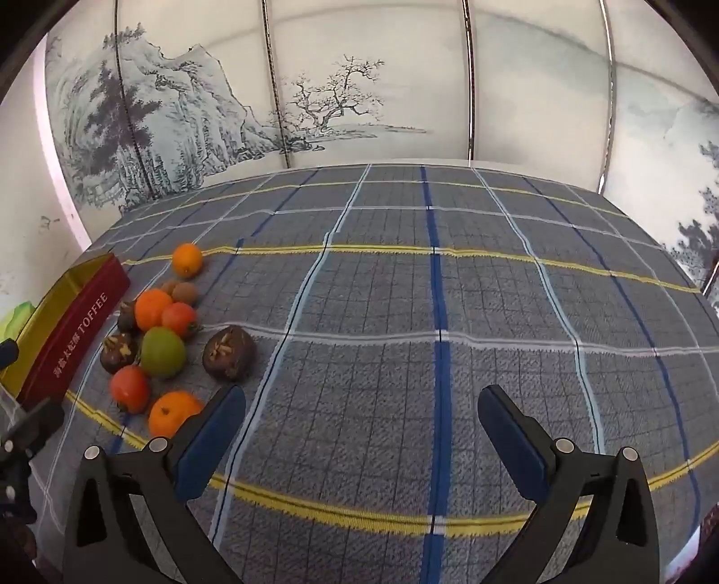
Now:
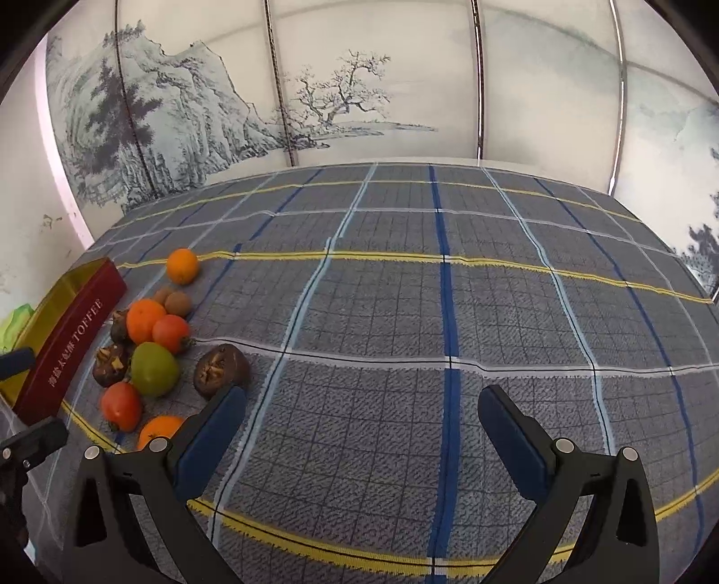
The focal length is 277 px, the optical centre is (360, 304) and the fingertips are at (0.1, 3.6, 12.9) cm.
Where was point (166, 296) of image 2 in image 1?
[172, 287]
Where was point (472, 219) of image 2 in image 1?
[462, 215]
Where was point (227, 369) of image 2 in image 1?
[235, 349]
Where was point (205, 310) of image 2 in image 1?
[211, 299]
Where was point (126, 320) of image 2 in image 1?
[134, 309]
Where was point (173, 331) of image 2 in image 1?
[181, 317]
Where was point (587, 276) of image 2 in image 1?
[571, 266]
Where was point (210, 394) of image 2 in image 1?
[219, 373]
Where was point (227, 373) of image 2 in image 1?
[234, 352]
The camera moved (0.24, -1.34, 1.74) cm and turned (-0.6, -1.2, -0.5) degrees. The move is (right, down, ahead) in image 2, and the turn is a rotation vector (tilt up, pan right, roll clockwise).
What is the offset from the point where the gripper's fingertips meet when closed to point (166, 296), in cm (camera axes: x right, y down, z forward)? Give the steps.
Match in image 1: (172, 287)
Lens distortion: too large to triangulate
Depth ~ 20.4 cm
Right of the camera ~ -17.4 cm
Down from the camera ~ -0.7 cm
Offset = (right, down, depth) - fingertips = (-17.4, -0.7, 20.4) - (0.1, 3.6, 12.9) = (-17.5, -4.3, 7.5) cm
Between the fingers? no
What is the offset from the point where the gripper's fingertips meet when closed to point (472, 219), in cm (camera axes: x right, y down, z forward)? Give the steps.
Match in image 1: (462, 215)
Lens distortion: small
With the camera's turn undone = (462, 215) rotated by (0.6, 1.2, 0.5) degrees = (470, 212)
Disparity in y = 212 - 219 = -7 px, too small to triangulate
Depth ~ 28.7 cm
Right of the camera ~ 12.9 cm
Down from the camera ~ -9.7 cm
Offset = (right, down, depth) - fingertips = (12.9, -9.7, 28.7) - (0.1, 3.6, 12.9) = (12.8, -13.3, 15.8) cm
Between the fingers? no
